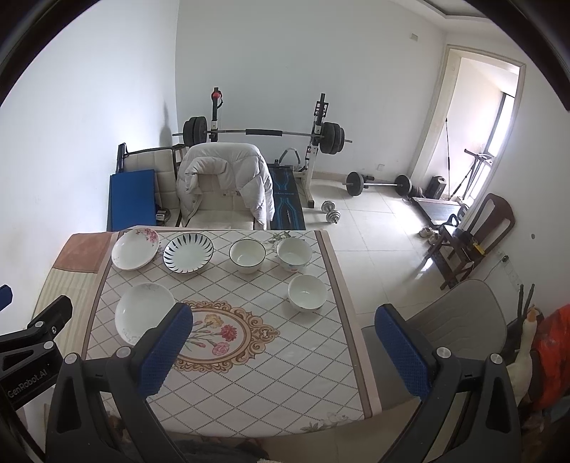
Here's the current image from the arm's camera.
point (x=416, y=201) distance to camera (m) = 2.40
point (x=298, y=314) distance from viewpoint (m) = 0.59
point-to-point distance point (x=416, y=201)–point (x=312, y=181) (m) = 1.36
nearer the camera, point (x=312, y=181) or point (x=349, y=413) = point (x=349, y=413)
